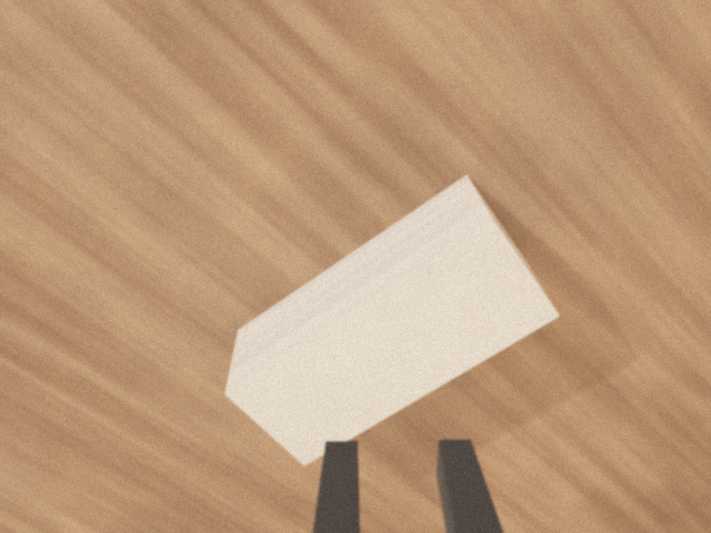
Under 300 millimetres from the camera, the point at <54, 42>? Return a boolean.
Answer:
true
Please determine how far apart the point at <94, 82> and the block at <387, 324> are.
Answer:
94 millimetres
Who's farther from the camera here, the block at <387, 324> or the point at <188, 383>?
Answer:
the point at <188, 383>
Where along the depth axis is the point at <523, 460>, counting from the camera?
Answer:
224 millimetres
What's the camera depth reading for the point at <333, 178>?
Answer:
170 millimetres
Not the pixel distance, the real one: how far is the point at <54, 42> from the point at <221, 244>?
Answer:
65 millimetres
